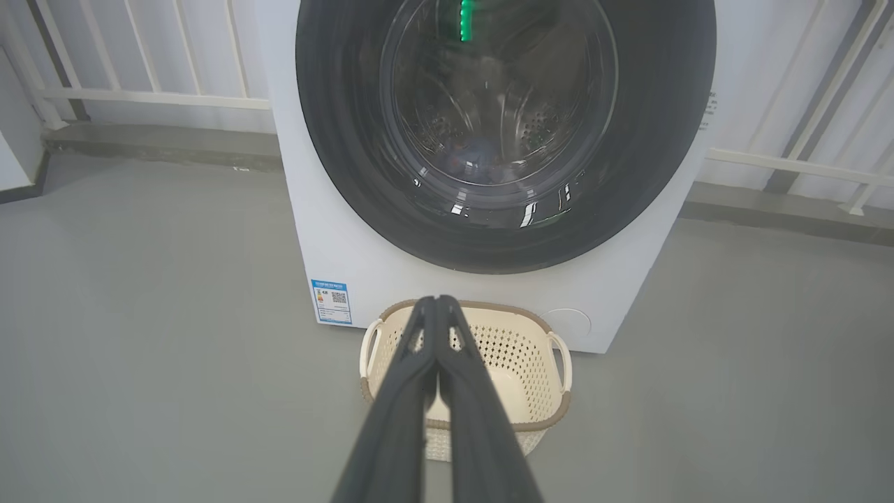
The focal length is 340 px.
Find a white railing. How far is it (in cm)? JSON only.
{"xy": [237, 103], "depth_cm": 109.1}
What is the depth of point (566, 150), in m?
0.446
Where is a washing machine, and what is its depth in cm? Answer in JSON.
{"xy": [498, 123], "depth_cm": 45.9}
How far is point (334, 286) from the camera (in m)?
0.582
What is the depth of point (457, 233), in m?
0.471
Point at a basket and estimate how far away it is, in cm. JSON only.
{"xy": [513, 336], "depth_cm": 56.5}
